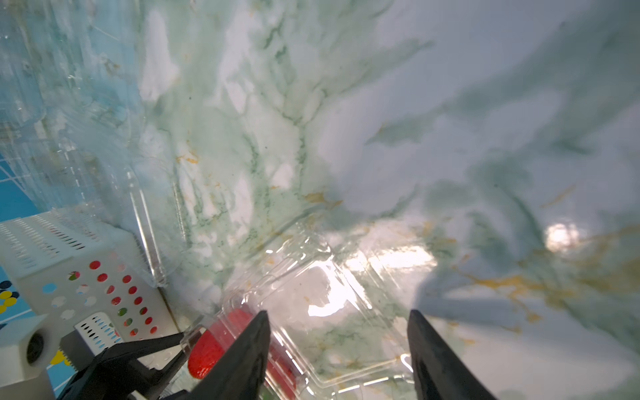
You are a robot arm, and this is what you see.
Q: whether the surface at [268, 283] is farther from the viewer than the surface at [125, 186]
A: no
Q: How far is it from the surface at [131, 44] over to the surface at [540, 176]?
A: roughly 202 mm
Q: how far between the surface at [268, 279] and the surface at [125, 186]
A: roughly 164 mm
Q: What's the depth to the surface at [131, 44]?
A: roughly 129 mm
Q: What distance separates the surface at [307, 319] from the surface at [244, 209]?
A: roughly 73 mm
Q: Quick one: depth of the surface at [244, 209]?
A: roughly 131 mm
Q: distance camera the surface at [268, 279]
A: roughly 142 mm
